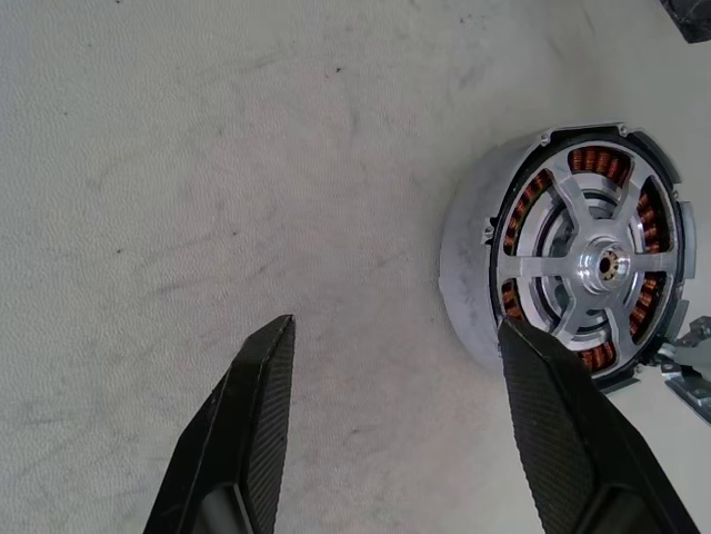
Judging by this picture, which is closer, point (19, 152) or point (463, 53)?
point (19, 152)

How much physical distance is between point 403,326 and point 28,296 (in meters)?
0.116

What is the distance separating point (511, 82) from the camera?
0.177m

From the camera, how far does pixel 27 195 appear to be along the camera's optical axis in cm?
11.5

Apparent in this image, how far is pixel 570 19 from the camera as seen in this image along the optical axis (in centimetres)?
18.8

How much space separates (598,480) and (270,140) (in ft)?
0.398

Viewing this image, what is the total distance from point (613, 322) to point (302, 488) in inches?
5.03

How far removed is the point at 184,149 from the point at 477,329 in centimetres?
11.6

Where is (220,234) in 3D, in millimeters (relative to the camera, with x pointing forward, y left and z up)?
(135, 40, 10)

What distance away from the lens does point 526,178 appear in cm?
14.8

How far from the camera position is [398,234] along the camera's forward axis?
159 millimetres

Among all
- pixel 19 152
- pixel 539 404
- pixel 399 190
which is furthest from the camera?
pixel 399 190

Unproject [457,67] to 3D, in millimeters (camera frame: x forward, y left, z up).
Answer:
(167, -41, 77)

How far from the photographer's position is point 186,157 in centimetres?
13.0

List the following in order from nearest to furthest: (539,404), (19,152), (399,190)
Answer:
(539,404)
(19,152)
(399,190)

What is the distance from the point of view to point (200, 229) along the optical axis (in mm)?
133

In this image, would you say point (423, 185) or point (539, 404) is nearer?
point (539, 404)

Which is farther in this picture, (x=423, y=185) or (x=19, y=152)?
(x=423, y=185)

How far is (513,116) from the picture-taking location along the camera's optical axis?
178 mm

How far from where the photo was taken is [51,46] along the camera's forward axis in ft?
0.379

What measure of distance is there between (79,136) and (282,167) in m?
0.057

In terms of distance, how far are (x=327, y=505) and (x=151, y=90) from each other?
0.481 ft

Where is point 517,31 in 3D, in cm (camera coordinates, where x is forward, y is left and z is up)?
(17.7, -6.8, 9.6)
